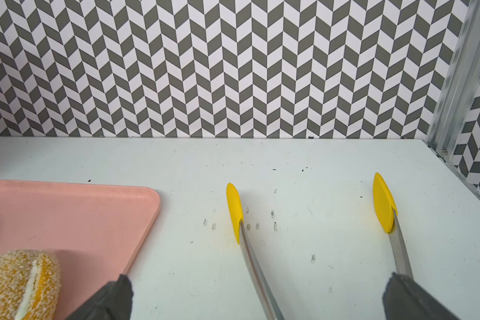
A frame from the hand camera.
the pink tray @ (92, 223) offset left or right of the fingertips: left: 7 inches
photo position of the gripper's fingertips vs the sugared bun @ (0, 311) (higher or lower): higher
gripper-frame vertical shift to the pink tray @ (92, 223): down: 5 inches
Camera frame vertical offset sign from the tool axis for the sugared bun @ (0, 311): down
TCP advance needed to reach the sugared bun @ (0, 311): 2 inches
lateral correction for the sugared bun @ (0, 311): left
